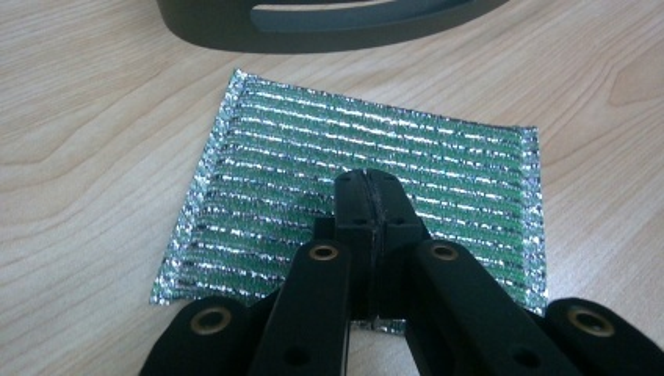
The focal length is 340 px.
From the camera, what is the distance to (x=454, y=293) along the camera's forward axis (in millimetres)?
61

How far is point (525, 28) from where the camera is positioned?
0.597 feet

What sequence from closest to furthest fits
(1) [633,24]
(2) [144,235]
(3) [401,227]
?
(3) [401,227], (2) [144,235], (1) [633,24]

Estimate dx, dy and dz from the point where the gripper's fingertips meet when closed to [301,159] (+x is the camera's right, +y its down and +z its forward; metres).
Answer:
(-0.017, -0.008, 0.034)

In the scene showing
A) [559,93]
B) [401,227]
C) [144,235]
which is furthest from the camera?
[559,93]

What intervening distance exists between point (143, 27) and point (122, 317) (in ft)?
0.432

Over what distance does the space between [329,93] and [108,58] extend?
10.2 cm

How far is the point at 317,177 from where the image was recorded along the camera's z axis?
139 millimetres

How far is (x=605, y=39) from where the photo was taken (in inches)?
7.24

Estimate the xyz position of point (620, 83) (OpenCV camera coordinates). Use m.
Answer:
(0.148, -0.054, 0.173)

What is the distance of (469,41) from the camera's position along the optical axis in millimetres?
175

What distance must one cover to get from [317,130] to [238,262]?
6.3cm

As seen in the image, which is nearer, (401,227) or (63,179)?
(401,227)

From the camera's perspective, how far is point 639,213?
14.6cm

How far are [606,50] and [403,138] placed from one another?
0.131 metres

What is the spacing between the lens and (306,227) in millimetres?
131

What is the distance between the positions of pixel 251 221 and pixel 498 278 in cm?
9.7

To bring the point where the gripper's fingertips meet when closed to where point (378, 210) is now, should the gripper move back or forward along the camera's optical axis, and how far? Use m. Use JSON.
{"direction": "back", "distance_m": 0.021}

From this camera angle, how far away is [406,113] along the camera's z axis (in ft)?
0.507

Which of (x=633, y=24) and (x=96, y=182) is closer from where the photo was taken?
(x=96, y=182)

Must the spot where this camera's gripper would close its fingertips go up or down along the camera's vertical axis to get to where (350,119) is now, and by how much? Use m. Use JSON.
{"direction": "up", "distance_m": 0.026}

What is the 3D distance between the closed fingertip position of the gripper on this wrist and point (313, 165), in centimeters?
3.6

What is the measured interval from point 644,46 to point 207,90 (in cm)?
23.1

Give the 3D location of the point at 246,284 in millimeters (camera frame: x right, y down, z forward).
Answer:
(-31, 34, 121)

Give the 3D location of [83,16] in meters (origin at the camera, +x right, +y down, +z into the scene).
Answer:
(-0.119, -0.082, 0.162)

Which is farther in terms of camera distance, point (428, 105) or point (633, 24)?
point (633, 24)

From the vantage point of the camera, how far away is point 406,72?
6.46 inches
